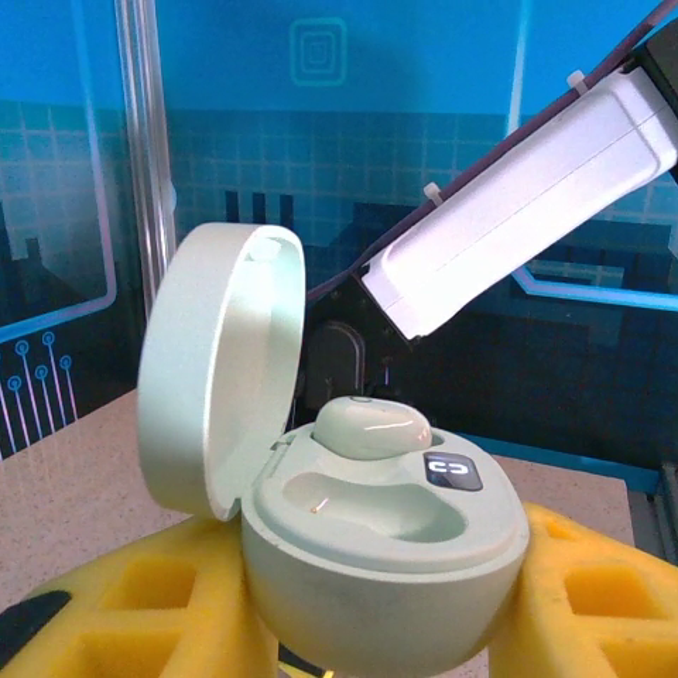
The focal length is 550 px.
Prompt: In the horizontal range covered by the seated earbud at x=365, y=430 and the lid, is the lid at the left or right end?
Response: left

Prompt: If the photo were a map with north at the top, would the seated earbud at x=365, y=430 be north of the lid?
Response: no

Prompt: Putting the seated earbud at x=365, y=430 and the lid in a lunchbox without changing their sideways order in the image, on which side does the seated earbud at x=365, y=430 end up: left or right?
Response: right

